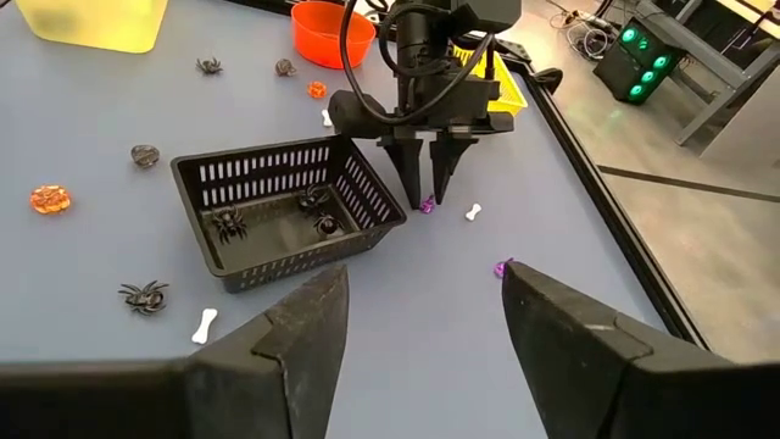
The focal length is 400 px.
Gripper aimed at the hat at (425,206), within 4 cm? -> No.
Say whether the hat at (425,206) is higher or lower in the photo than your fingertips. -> Higher.
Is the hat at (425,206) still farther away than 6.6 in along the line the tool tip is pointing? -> Yes.
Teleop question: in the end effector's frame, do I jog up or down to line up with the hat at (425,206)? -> Down.
